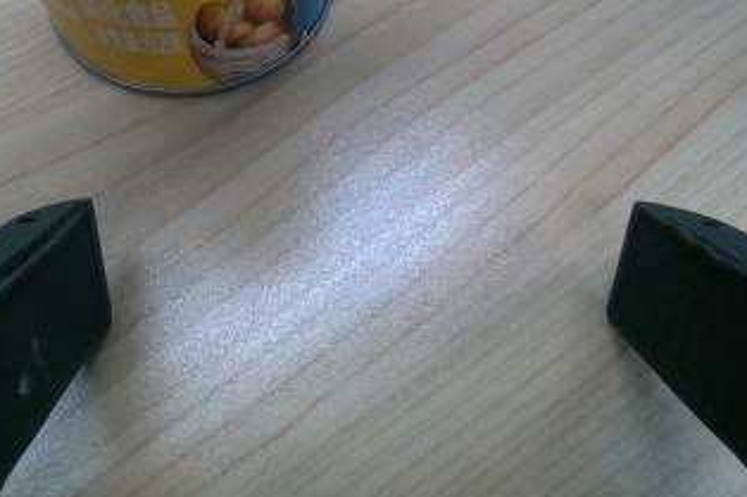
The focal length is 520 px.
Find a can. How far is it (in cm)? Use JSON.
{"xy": [181, 15], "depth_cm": 9.6}
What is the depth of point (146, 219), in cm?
10.5
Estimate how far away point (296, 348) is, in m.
0.095
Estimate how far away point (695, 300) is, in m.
0.070
